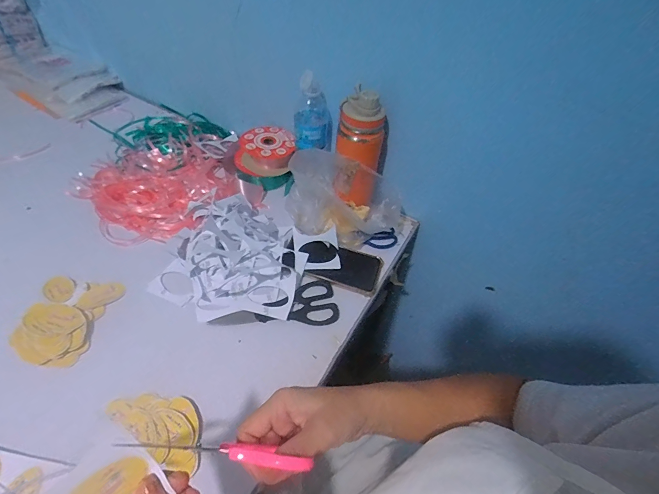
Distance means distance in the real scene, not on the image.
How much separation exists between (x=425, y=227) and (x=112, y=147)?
0.694 meters

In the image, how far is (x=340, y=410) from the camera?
0.303 meters

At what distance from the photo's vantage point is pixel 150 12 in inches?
29.98

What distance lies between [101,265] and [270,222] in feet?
0.968

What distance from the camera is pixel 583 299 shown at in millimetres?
580

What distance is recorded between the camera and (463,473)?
10.39 inches

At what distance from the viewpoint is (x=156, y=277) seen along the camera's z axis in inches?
21.82

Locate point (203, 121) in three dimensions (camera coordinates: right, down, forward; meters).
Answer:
(-0.311, -0.310, 0.856)

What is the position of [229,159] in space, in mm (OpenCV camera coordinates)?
(-207, -180, 713)

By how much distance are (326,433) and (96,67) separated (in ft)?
3.554

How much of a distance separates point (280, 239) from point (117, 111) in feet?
1.982

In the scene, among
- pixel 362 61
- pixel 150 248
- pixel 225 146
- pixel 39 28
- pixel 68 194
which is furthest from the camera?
pixel 39 28

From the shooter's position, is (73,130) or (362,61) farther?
(73,130)

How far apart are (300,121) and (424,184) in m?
0.248

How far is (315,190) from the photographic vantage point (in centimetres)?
61.0

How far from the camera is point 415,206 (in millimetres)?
665

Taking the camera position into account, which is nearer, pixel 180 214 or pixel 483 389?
pixel 483 389

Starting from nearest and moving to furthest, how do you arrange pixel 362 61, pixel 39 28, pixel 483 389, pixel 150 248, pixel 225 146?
pixel 483 389
pixel 362 61
pixel 150 248
pixel 225 146
pixel 39 28

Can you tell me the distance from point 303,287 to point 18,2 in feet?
3.678

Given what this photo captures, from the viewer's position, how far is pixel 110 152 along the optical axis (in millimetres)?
742

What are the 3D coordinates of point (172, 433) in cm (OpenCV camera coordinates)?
(-18.7, 22.4, 41.3)

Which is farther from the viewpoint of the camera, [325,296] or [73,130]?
[73,130]

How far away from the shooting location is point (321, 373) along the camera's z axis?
48.6cm
